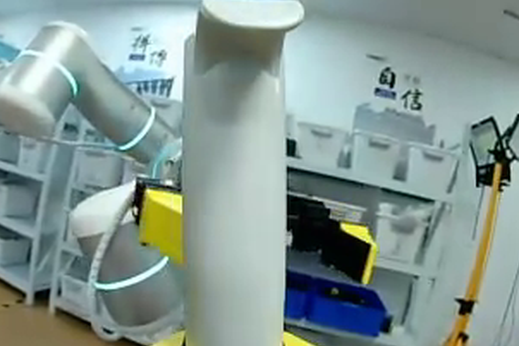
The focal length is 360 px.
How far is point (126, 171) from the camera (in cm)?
219.6
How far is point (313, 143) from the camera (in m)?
1.997
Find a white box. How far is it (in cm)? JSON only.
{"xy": [322, 145], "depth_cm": 198.4}
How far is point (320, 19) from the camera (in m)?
2.456
